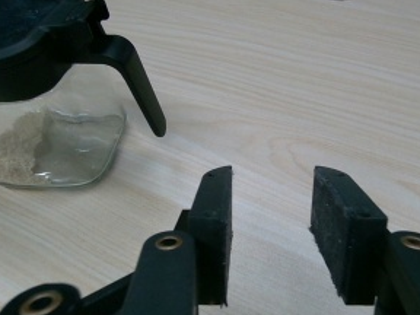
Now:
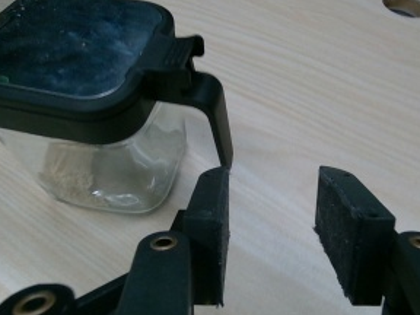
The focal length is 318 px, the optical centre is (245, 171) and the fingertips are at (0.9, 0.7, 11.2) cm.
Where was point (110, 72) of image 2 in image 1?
[13, 31]
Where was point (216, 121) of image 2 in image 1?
[130, 77]
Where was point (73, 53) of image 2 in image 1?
out of view
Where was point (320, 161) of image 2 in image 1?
[257, 124]
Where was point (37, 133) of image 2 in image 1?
out of view
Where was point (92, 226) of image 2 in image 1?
[34, 203]
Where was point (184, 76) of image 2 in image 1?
[84, 28]
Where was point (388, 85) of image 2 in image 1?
[322, 55]
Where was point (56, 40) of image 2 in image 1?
out of view
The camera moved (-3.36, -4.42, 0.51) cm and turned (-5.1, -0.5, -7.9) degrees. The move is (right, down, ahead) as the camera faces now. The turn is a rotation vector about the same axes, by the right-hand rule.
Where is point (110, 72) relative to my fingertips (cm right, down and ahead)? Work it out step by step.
Match in image 1: (13, 31)
Lens distortion: small
With the camera's turn undone = (13, 31) rotated by (5.1, 0.5, 7.9) degrees = (30, -36)
Shift in y = -36 - 72 = -108 px
Pixels from centre = -36 - 171 = -207 px
Depth = (focal length · move down - pixels from centre · move ahead) / shift = (318 · (-4.42) - (-207) · 0.51) / (-108) = (-1405.56 - (-105.57)) / (-108) = -1299.99 / (-108) = 12.0 cm
Right of the camera = (x - centre x) · depth / focal length = (110 - 245) · 12.0 / 318 = -5.1 cm
Down from the camera = (y - centre y) · depth / focal length = (72 - 171) · 12.0 / 318 = -3.7 cm
Offset = (right, down, depth) - fingertips = (-5.1, -3.7, 12.0) - (0.9, 0.7, 11.2) = (-6.0, -4.4, 0.8) cm
Between the fingers? no
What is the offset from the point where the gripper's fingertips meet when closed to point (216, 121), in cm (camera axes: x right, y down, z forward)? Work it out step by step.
Match in image 1: (130, 77)
Lens distortion: small
With the camera's turn undone = (130, 77) rotated by (5.1, 0.5, 7.9) degrees = (146, 30)
Shift in y = 30 - 121 = -91 px
Pixels from centre = 30 - 171 = -141 px
Depth = (focal length · move down - pixels from centre · move ahead) / shift = (318 · (-4.42) - (-141) · 0.51) / (-91) = (-1405.56 - (-71.91)) / (-91) = -1333.65 / (-91) = 14.7 cm
Right of the camera = (x - centre x) · depth / focal length = (216 - 245) · 14.7 / 318 = -1.3 cm
Down from the camera = (y - centre y) · depth / focal length = (121 - 171) · 14.7 / 318 = -2.3 cm
Offset = (right, down, depth) - fingertips = (-1.3, -2.3, 14.7) - (0.9, 0.7, 11.2) = (-2.2, -3.0, 3.5) cm
Between the fingers? no
